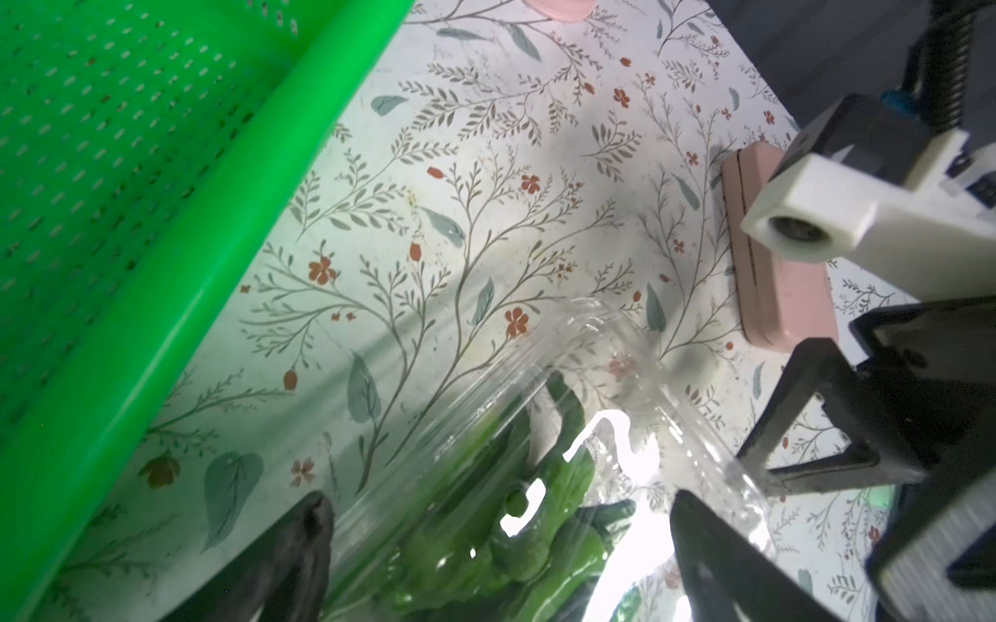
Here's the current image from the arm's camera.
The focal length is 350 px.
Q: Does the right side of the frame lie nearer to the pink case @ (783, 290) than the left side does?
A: Yes.
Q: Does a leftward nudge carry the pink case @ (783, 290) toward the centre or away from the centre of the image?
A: Toward the centre.
